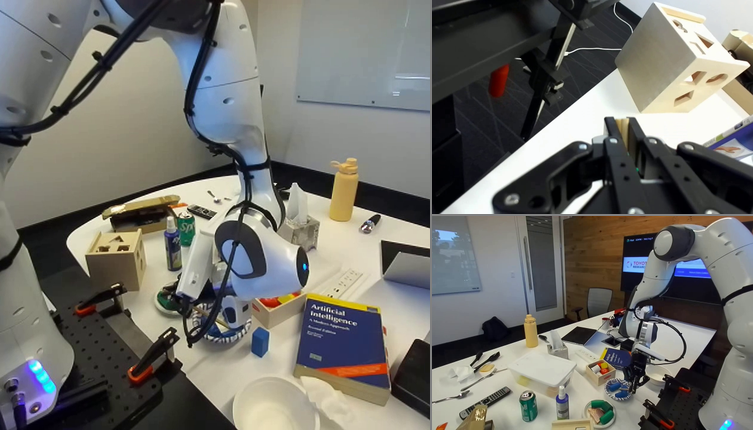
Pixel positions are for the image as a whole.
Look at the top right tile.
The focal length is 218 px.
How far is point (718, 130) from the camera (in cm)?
48.6
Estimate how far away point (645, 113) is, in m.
0.418
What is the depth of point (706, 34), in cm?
42.7
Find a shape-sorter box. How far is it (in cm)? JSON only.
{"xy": [655, 60], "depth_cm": 37.8}
